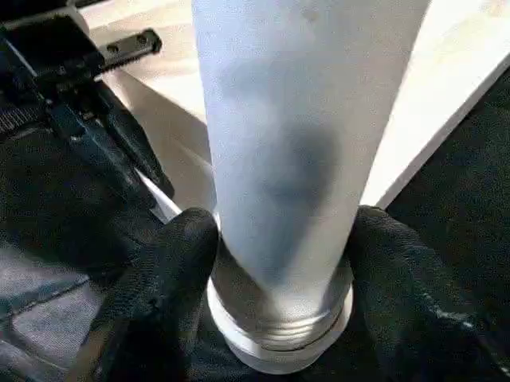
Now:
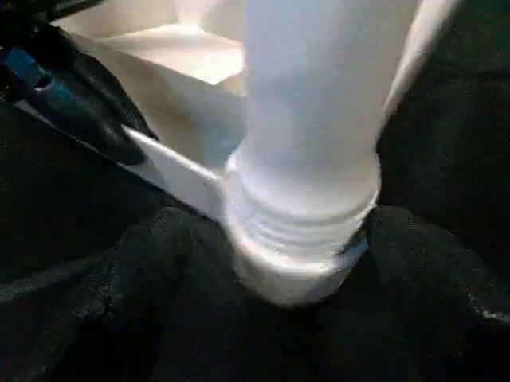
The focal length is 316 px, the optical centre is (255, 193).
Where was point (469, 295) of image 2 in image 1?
on the gripper
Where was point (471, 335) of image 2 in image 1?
on the gripper
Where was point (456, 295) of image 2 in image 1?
on the gripper
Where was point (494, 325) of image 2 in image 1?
on the gripper
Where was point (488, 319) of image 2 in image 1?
on the gripper
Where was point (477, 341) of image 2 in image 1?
on the gripper
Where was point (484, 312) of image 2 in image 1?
on the gripper
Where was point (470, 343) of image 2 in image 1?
on the gripper
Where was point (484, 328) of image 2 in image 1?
on the gripper
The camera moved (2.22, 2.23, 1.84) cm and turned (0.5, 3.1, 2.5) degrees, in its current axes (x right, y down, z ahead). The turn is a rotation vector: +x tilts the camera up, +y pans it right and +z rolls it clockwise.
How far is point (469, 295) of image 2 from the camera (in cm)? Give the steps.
Same point in image 1: it moves with the camera, so can't triangulate
Depth by eye ≈ 6.4 cm
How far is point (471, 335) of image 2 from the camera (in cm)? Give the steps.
Same point in image 1: it moves with the camera, so can't triangulate
Depth by eye ≈ 6.2 cm
